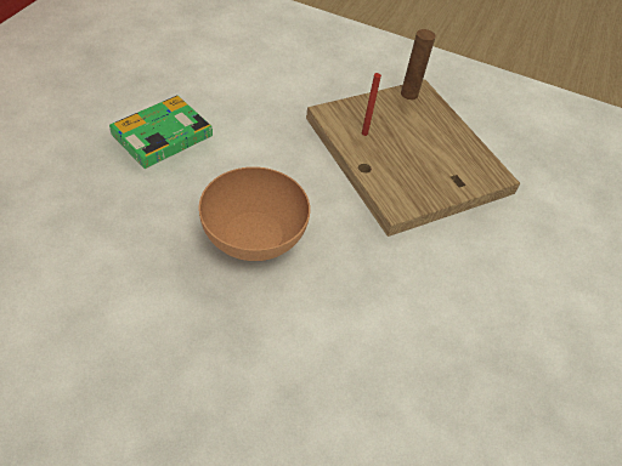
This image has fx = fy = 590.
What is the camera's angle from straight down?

39 degrees

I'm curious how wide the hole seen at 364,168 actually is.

12 mm

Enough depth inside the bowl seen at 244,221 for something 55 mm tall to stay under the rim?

no

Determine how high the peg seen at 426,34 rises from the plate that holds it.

69 mm

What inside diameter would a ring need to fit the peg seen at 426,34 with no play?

18 mm

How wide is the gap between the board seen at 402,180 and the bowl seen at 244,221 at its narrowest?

64 mm

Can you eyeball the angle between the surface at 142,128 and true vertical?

90 degrees

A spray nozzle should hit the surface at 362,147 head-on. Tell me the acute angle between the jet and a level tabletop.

90 degrees

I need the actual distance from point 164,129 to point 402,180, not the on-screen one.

221 mm

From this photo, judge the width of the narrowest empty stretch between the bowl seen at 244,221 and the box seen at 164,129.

77 mm

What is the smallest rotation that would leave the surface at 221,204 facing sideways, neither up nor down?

37 degrees

